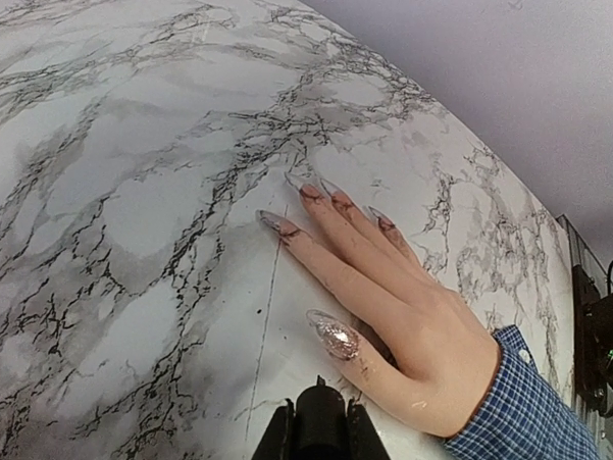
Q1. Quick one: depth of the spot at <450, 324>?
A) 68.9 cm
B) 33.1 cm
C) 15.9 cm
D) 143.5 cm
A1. C

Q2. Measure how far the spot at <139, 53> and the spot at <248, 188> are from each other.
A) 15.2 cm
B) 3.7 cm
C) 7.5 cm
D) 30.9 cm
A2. A

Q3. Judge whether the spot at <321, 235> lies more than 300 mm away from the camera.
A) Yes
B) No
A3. B

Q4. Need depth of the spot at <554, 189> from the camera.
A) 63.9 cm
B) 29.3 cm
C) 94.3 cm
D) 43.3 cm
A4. D

